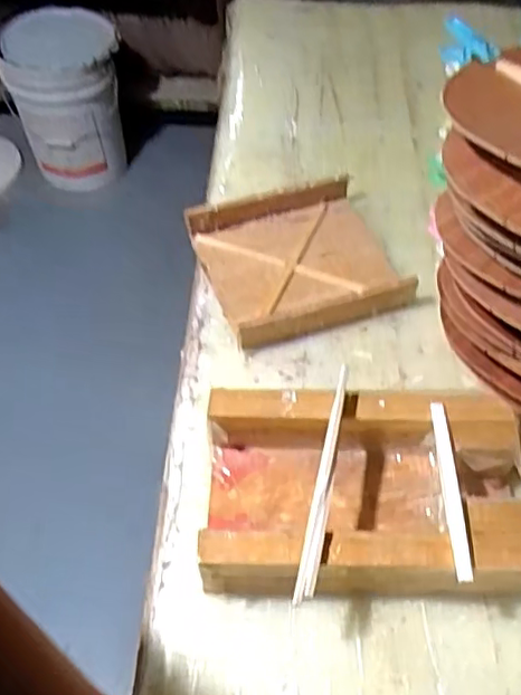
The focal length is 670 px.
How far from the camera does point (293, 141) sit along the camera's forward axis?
0.976 metres

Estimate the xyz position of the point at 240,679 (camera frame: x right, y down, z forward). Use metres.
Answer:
(-0.015, 0.256, 0.486)

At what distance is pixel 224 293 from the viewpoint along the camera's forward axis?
76.7cm

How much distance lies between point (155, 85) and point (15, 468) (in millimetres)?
1419

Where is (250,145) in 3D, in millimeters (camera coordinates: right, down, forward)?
(-10, -282, 1000)

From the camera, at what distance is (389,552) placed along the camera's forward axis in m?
0.488

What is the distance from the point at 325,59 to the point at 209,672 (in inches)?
38.93

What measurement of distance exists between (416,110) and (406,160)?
0.095m

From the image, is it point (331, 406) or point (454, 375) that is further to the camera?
point (454, 375)

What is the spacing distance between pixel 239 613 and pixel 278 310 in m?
0.318

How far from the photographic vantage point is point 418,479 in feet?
1.898

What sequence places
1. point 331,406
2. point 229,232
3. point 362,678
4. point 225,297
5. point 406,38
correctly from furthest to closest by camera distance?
point 406,38
point 229,232
point 225,297
point 331,406
point 362,678

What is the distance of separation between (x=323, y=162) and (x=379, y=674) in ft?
2.323

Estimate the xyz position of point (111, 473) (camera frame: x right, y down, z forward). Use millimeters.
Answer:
(-534, 463, 2419)

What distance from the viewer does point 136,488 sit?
95.24 inches

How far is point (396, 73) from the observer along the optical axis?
1091 millimetres

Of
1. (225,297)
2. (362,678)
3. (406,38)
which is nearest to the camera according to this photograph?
(362,678)

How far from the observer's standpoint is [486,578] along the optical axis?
1.602ft

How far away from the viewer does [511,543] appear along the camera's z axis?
0.495 m

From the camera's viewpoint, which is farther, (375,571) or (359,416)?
(359,416)

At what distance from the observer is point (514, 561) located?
0.482 metres

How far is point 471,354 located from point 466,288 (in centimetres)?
8.2

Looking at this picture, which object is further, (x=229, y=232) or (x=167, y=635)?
(x=229, y=232)
